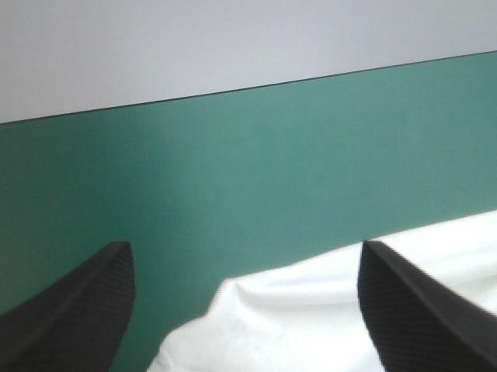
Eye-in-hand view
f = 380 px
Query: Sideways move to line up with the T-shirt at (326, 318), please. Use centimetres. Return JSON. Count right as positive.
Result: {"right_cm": 5.0}
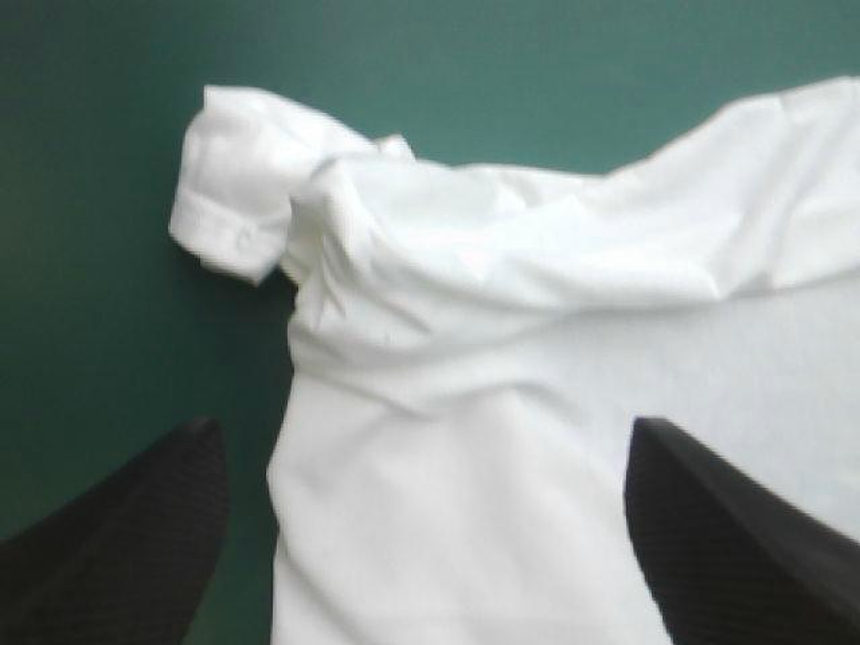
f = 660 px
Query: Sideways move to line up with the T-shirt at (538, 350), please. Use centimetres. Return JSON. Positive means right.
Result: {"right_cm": 5.4}
